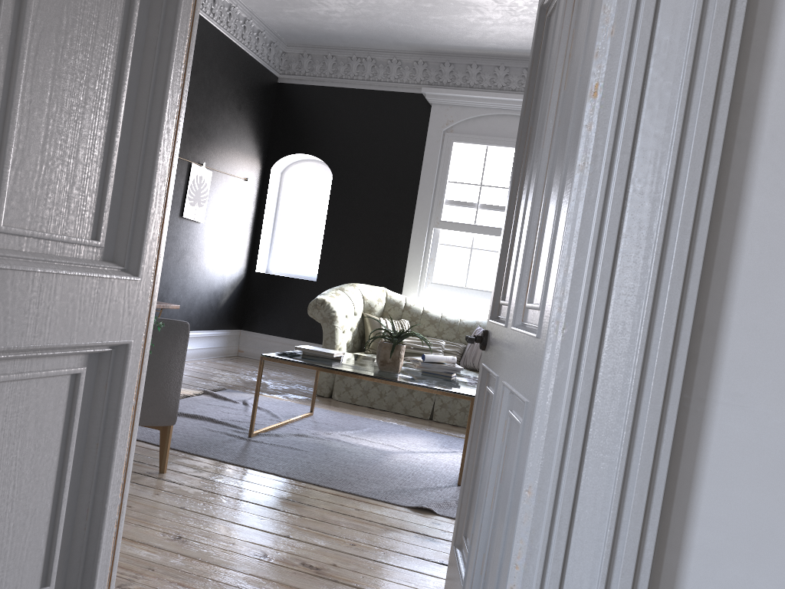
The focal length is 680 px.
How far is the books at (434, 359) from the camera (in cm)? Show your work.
Edges: (407, 357), (456, 361)
Physical span ≈ 36.5 cm
Span in pixels = √((456 - 407)² + (361 - 357)²) = 49 px
Distance = focal length × physical span / span in pixels = 680 × 36.5 / 49 = 506.5 cm
